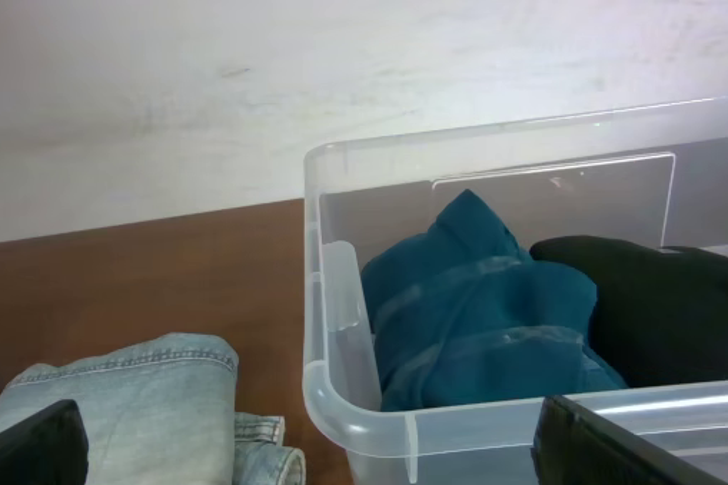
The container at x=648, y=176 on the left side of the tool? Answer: No
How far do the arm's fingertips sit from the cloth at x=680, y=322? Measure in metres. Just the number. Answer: 0.247
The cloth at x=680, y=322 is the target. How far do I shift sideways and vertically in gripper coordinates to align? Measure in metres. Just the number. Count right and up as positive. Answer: (0.196, -0.066)
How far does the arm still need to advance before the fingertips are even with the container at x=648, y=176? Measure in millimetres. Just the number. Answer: 294
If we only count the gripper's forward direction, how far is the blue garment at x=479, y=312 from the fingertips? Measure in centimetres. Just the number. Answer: 15.9
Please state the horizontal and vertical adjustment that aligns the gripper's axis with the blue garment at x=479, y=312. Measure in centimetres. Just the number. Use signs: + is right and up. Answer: (9.7, -7.5)
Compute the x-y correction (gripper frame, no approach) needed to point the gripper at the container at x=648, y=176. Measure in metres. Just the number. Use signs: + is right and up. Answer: (0.270, -0.032)
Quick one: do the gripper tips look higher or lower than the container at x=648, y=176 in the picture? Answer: Lower
